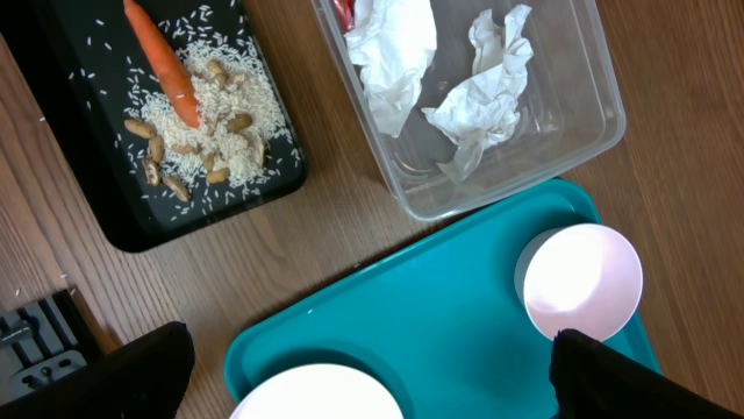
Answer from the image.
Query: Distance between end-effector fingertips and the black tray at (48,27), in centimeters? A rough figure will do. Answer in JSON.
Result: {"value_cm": 42}
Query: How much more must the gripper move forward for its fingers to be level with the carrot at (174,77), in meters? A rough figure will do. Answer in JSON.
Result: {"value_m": 0.27}
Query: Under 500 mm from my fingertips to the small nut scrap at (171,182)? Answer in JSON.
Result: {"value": true}
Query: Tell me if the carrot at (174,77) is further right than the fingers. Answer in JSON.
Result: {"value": false}
